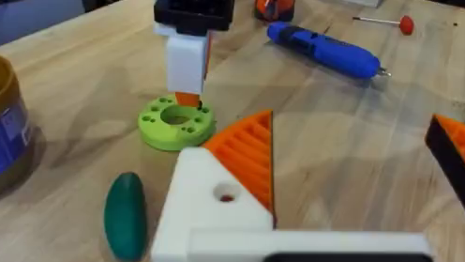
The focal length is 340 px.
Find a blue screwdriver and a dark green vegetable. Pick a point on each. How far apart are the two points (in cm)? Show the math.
Blue screwdriver: at (324, 49), depth: about 54.6 cm
Dark green vegetable: at (126, 214), depth: about 28.8 cm
Gap across the image: about 27.9 cm
Depth gap = 54.6 - 28.8 = 25.8 cm
Distance = sqrt(gap across the image^2 + depth gap^2) = sqrt(27.9^2 + 25.8^2) = 38.0 cm
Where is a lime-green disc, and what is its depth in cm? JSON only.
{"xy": [175, 122], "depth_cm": 42.5}
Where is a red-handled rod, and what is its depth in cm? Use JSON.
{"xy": [384, 23], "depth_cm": 73.4}
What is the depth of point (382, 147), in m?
0.422
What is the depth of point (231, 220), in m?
0.120
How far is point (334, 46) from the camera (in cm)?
54.2
